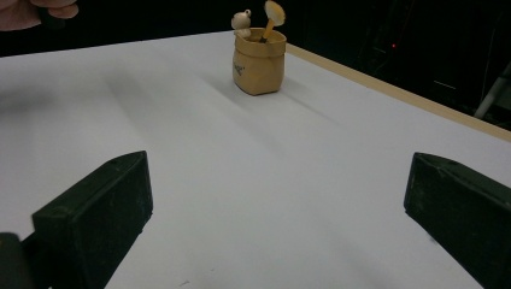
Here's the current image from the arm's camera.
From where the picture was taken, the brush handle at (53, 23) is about 0.321 meters away.
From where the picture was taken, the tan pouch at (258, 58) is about 0.350 meters away.
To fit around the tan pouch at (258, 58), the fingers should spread 0.073 meters.
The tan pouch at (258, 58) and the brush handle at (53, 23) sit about 0.257 meters from each other.
